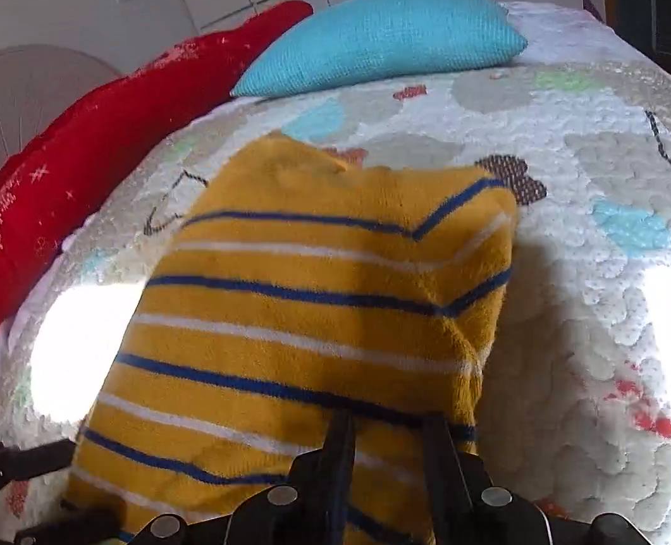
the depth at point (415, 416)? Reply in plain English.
In this image, the depth of point (415, 416) is roughly 4.7 in.
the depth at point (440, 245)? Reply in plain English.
In this image, the depth of point (440, 245) is roughly 6.6 in.
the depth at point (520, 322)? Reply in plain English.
In this image, the depth of point (520, 322) is roughly 7.2 in.
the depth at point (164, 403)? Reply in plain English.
In this image, the depth of point (164, 403) is roughly 6.0 in.
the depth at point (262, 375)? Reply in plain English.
In this image, the depth of point (262, 375) is roughly 5.7 in.
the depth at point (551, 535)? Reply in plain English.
In this image, the depth of point (551, 535) is roughly 2.2 in.
